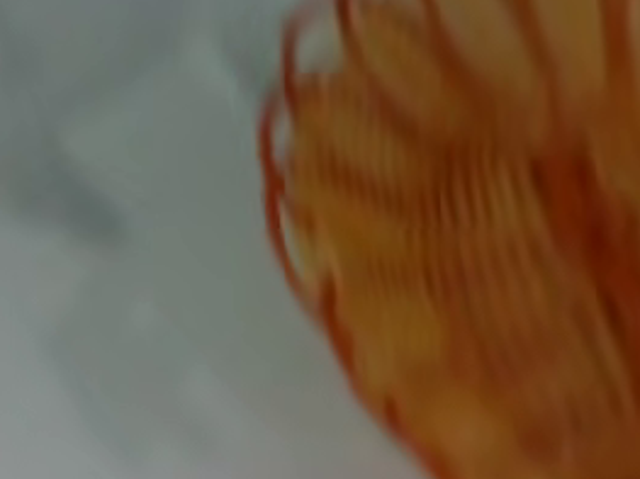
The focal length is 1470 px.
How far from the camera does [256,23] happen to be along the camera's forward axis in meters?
0.44

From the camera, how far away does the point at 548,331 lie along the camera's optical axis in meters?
0.33

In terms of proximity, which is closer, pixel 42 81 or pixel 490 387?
pixel 490 387

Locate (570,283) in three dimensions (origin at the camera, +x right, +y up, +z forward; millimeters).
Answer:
(57, -10, 333)

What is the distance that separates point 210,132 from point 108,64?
47 mm

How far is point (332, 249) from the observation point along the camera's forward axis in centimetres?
33.9

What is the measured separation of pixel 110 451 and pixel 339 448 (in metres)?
0.06

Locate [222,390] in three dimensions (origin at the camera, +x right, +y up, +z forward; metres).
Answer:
(-0.023, -0.037, 0.363)

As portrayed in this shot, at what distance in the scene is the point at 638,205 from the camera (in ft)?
1.12

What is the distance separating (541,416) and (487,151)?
73 millimetres

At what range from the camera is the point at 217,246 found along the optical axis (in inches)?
15.40

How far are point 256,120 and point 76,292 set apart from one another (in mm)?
69

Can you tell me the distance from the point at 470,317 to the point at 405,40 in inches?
3.18

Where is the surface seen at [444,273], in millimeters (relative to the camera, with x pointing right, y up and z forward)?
(29, -8, 341)

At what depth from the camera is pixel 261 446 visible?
351 millimetres

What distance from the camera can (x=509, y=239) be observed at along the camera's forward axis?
34.4cm

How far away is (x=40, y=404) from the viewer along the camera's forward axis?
373 millimetres

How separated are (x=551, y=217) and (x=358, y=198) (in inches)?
1.80

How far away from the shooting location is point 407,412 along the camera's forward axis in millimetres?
321

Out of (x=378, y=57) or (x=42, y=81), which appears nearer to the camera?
(x=378, y=57)
